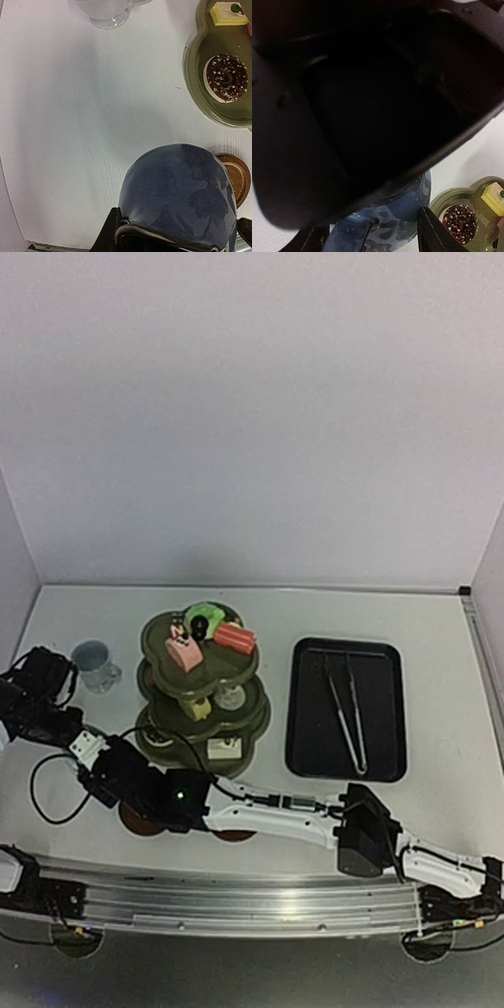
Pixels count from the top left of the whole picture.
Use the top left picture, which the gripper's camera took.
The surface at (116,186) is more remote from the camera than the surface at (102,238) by 0.195 m.
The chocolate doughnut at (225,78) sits 0.202 m from the camera.
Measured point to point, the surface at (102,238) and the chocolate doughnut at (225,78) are 0.224 m apart.
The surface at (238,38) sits 0.223 m from the camera.
